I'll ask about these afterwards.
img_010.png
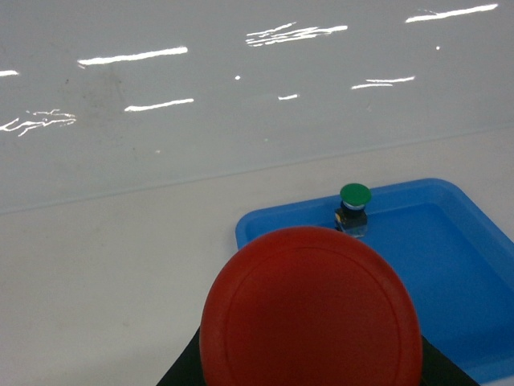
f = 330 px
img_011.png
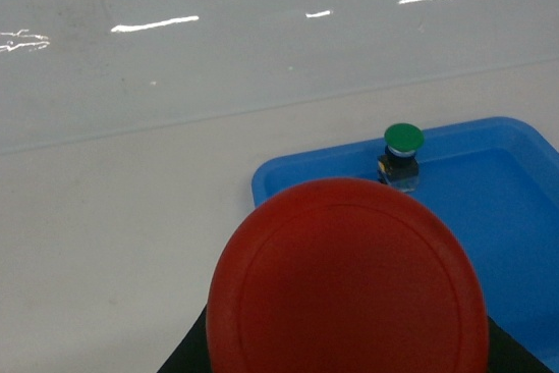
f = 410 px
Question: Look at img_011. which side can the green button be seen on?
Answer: Right.

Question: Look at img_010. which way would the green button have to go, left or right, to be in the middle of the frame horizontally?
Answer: Left.

